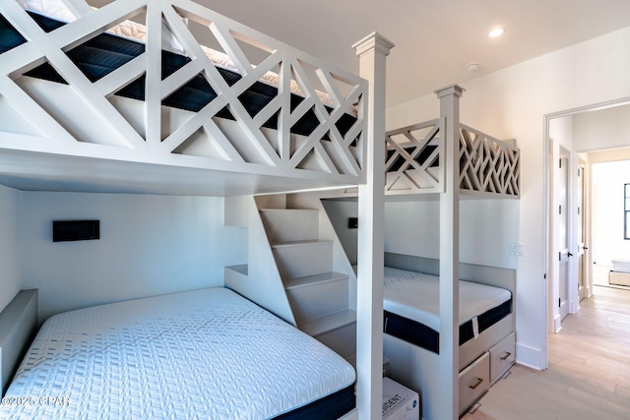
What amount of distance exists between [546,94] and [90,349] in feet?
11.7

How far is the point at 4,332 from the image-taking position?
42.1 inches

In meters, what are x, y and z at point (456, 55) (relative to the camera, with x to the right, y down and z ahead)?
(1.23, -1.34, 2.45)

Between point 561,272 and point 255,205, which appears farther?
point 561,272

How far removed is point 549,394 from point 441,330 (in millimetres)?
1135

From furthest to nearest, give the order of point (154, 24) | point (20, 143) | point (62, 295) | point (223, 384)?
point (62, 295), point (223, 384), point (154, 24), point (20, 143)

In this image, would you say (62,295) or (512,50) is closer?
(62,295)

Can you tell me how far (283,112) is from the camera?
920 millimetres

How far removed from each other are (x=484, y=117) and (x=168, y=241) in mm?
3109

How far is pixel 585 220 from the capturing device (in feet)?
13.8

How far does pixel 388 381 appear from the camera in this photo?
1761 millimetres

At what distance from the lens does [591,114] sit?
3.35m

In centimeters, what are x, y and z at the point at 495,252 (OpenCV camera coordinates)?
(171, 40, 267)

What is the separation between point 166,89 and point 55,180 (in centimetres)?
84

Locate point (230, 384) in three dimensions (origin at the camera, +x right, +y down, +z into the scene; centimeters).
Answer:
(-29, 59, 96)

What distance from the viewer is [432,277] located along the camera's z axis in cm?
288

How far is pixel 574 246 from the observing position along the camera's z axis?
3551 mm

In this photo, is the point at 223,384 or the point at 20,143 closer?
the point at 20,143

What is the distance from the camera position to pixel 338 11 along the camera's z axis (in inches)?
76.0

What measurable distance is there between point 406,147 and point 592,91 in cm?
155

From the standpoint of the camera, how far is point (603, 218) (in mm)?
5914

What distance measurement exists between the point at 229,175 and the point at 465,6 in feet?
6.48

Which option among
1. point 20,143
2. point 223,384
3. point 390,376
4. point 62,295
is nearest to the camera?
point 20,143
